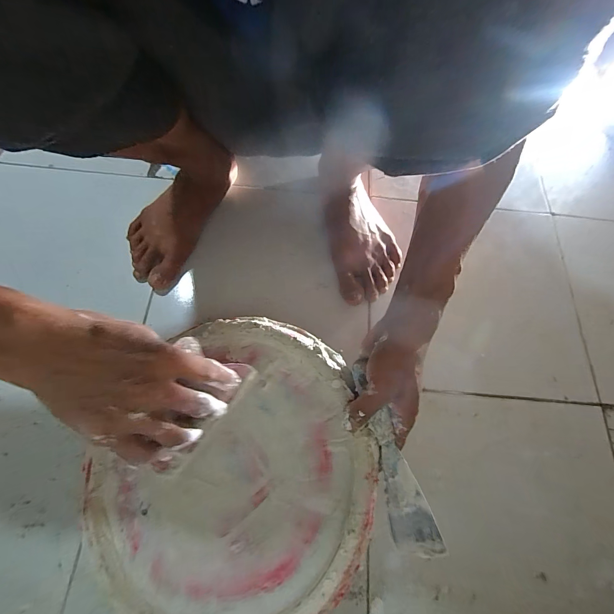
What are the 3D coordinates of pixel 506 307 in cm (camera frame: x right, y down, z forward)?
(29.2, 0.0, 46.4)

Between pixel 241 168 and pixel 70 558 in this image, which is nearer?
pixel 70 558

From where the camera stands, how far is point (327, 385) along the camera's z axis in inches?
13.66

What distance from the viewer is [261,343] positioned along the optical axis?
14.70 inches

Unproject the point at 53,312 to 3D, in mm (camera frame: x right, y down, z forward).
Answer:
(-171, 4, 214)

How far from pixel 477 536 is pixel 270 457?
0.250 metres

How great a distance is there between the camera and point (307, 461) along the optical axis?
1.075ft

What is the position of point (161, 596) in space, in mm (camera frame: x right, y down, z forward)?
(-136, 270, 296)

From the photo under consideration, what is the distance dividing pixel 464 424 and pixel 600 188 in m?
0.503

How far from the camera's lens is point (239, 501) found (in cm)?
32.5

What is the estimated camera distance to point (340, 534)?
295 mm

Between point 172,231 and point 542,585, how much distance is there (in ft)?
1.985

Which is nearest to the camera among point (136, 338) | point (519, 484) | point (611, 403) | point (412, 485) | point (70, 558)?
point (136, 338)

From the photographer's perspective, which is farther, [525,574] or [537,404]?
[537,404]

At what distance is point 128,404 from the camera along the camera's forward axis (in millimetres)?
222

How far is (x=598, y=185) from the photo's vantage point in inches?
22.12

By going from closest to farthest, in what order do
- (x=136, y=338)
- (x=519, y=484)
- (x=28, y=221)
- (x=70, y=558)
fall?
1. (x=136, y=338)
2. (x=70, y=558)
3. (x=519, y=484)
4. (x=28, y=221)

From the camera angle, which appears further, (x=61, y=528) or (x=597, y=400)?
(x=597, y=400)

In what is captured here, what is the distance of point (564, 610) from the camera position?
1.087ft

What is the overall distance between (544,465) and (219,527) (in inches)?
15.16

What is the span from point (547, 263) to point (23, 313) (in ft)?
2.061

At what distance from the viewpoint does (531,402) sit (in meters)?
0.416
